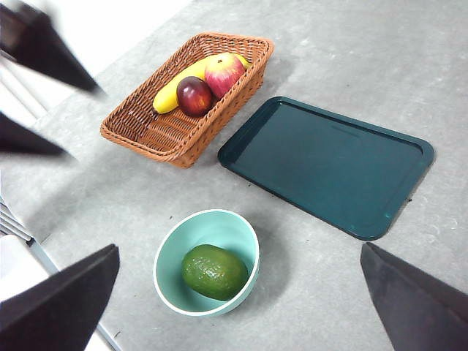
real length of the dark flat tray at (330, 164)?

26.9 centimetres

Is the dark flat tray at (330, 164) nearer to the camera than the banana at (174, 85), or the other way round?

the dark flat tray

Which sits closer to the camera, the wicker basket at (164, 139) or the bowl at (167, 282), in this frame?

the bowl

